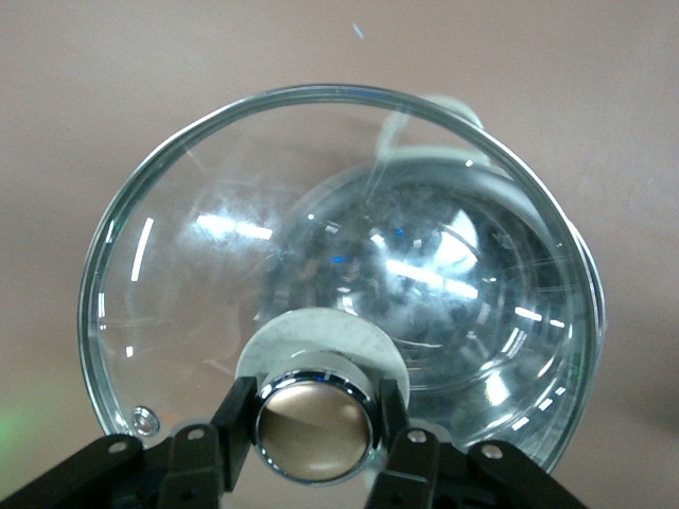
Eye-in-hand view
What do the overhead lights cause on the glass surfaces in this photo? Bright reflections and glare
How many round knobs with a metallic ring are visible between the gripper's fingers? One knob
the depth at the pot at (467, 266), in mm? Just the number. 242
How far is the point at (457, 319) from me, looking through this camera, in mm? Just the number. 254
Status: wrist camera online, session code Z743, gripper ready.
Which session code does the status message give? The session code is Z743.
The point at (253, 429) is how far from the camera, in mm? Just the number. 139
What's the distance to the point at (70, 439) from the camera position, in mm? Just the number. 488
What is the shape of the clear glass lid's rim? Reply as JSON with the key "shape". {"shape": "round"}
